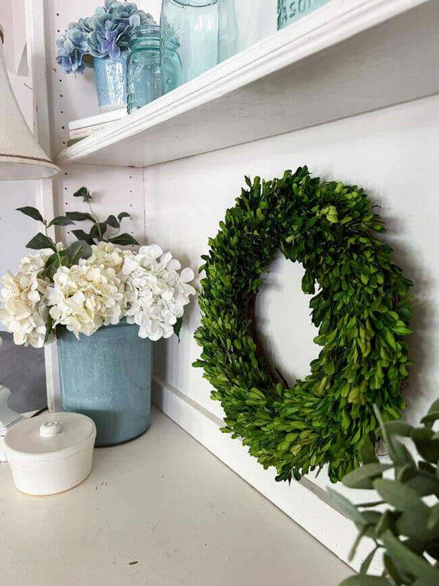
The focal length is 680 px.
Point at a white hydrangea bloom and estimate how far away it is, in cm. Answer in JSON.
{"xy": [155, 290], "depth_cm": 106.6}
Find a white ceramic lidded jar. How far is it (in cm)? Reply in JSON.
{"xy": [50, 452], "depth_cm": 98.4}
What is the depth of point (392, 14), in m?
0.59
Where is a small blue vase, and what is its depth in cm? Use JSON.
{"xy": [107, 380], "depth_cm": 111.4}
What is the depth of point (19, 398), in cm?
128.8
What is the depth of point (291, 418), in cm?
83.1
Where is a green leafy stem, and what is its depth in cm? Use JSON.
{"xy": [80, 234], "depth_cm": 120.9}
